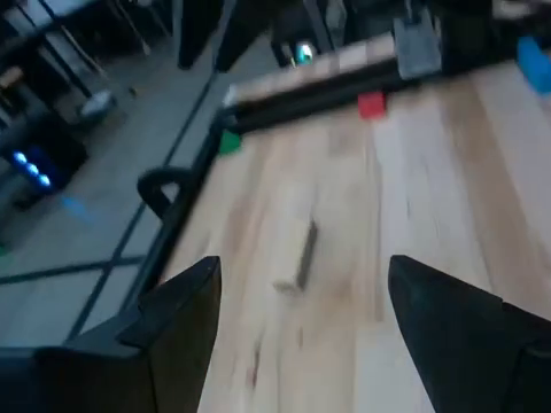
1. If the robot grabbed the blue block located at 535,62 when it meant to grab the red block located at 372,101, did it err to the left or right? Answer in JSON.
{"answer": "right"}
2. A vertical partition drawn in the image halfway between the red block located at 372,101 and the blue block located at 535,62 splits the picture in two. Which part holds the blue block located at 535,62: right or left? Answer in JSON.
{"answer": "right"}
